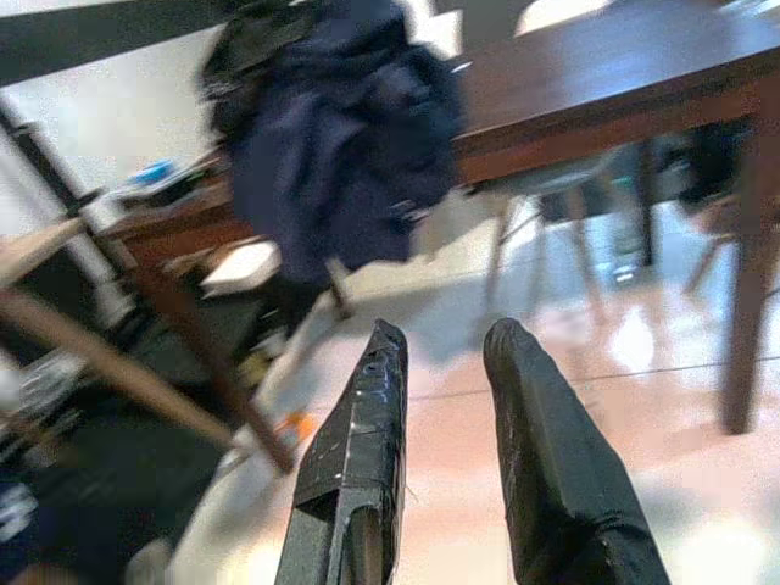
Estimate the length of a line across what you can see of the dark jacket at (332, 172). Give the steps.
True size ≈ 28.2 cm
Endpoints: (283, 255), (410, 45)
Size in the image = √((410 − 283)² + (255 − 45)²) = 245 px
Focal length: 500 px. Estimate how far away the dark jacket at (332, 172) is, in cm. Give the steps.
Distance from the camera = focal length × true size / size in the image = 500 × 28.2 / 245 = 57.6 cm
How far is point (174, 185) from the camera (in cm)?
80.5
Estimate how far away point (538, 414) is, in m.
0.073
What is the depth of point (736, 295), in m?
0.733
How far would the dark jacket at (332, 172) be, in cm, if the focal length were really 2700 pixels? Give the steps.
Distance from the camera = focal length × true size / size in the image = 2700 × 28.2 / 245 = 310.8 cm
